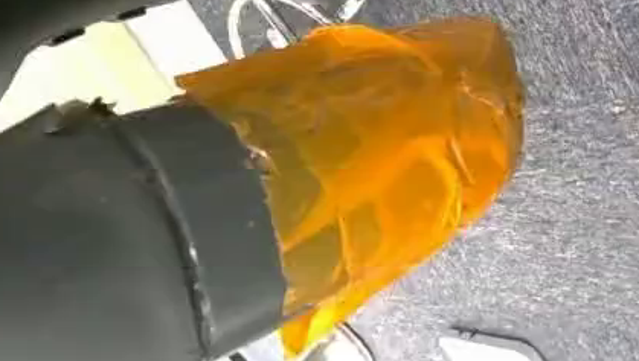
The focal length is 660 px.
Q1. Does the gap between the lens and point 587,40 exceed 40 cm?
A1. Yep.

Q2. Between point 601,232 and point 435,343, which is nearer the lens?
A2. Point 601,232.

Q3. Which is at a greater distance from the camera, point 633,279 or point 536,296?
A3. Point 536,296.

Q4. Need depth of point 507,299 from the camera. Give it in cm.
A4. 103.8 cm.

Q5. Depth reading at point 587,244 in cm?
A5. 82.8 cm.

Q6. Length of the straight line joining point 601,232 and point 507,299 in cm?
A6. 27.7 cm.

